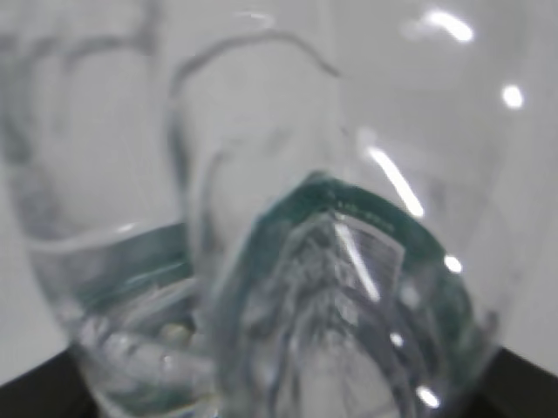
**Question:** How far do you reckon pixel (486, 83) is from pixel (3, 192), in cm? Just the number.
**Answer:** 38.0

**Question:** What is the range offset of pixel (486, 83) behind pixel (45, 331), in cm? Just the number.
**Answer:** 8.9

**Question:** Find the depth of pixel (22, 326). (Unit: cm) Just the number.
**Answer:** 27.5

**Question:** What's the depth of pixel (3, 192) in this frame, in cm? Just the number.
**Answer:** 25.2

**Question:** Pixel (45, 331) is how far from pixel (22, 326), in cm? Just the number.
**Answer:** 2.1

